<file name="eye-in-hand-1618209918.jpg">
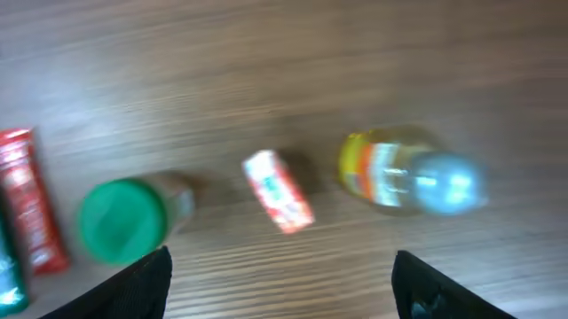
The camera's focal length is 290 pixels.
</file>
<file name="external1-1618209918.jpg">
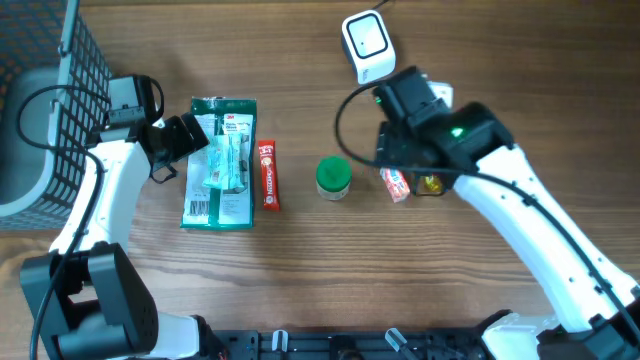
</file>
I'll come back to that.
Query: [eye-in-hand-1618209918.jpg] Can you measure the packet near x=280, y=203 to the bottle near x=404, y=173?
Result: 4.7 inches
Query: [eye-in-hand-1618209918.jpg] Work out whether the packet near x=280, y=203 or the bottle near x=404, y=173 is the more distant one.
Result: The packet
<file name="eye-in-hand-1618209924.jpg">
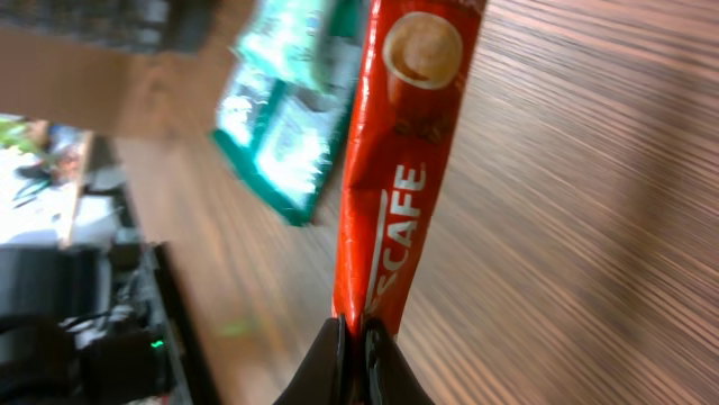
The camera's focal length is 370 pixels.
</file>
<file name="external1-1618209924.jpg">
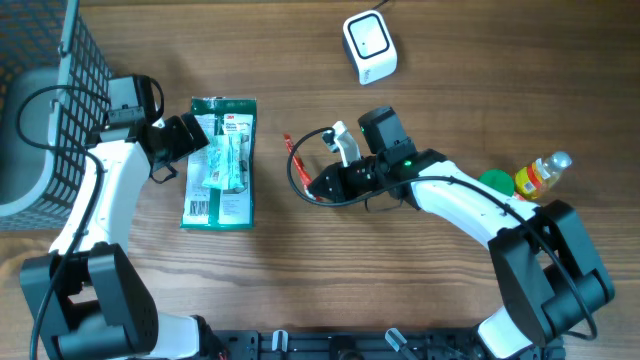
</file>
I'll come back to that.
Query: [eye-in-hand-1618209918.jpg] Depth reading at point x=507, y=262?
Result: 11.7 inches
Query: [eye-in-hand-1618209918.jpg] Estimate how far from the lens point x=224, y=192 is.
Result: 11.7 inches
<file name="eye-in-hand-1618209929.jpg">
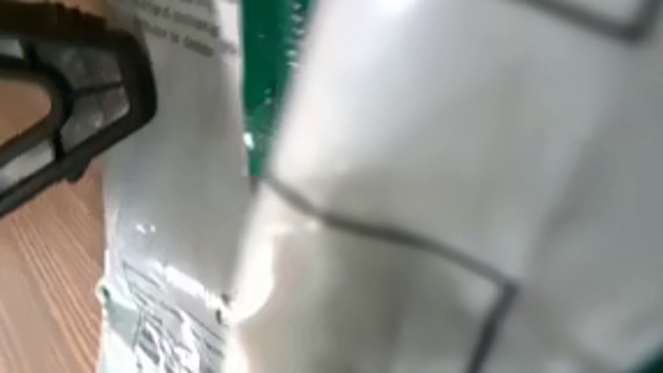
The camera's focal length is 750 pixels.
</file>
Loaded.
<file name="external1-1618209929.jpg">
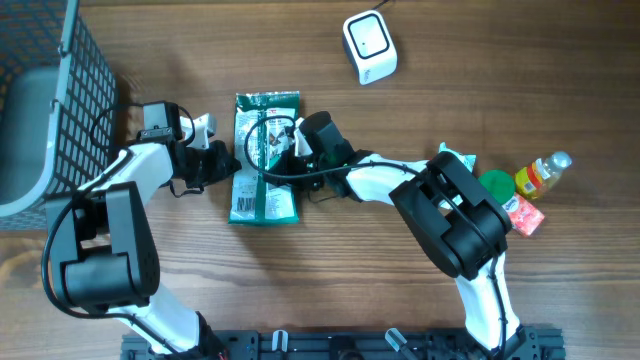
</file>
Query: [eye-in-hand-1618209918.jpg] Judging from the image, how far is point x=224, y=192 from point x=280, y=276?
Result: 4.2 inches
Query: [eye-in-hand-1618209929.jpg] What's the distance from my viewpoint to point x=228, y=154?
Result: 4.2 inches
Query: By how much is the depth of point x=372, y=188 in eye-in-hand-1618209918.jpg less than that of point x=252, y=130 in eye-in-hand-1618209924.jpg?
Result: 3.7 inches
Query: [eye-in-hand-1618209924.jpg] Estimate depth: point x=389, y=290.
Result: 3.4 inches
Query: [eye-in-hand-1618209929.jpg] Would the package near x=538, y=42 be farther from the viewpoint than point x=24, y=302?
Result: No
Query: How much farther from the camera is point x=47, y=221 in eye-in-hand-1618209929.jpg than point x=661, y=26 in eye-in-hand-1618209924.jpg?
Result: 4.8 inches
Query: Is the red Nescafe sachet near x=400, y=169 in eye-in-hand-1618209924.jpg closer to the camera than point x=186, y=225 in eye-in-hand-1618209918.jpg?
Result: Yes
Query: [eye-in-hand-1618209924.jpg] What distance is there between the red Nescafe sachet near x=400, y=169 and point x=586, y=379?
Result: 4.3 inches
